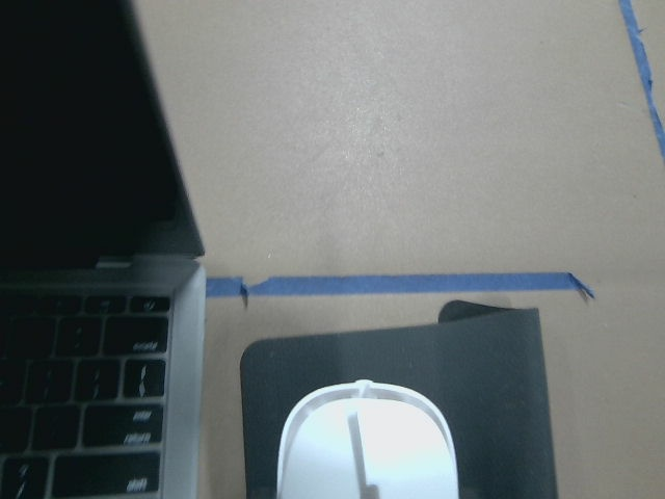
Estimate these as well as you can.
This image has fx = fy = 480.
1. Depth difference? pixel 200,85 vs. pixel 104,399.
Pixel 200,85 sits 65 mm further back.
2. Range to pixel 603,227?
Approximately 285 mm.
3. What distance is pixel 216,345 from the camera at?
Its depth is about 229 mm.
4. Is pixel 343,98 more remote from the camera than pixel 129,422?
Yes
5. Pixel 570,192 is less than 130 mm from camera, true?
No
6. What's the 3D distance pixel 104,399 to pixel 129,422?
About 14 mm.
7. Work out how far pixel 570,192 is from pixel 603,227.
Just about 27 mm.
